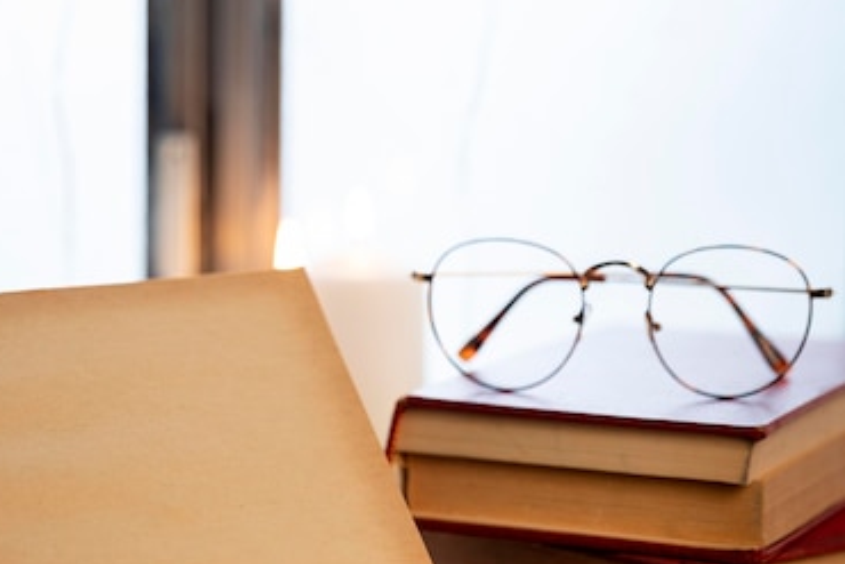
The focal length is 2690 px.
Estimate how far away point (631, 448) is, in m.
0.733
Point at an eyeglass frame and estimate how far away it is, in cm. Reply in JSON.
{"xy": [652, 327], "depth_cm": 78.2}
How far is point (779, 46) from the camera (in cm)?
113.5
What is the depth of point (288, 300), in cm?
74.0
